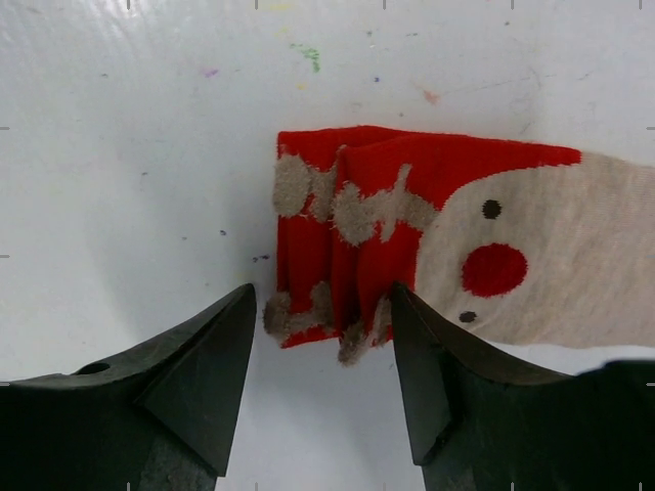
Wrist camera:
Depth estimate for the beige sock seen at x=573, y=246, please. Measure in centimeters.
around 13.6 centimetres
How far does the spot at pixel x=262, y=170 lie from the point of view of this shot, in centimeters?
around 13.2 centimetres
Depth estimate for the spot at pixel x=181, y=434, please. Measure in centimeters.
around 8.1 centimetres
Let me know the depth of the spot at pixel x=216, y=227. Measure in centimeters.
around 13.8 centimetres
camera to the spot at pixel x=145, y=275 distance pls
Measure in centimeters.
around 14.3 centimetres
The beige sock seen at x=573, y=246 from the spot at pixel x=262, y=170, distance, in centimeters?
around 10.8 centimetres
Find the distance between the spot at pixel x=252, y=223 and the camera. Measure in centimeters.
around 13.9 centimetres
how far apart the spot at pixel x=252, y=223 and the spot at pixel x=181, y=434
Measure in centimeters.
around 7.4 centimetres
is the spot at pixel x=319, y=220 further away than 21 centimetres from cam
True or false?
false
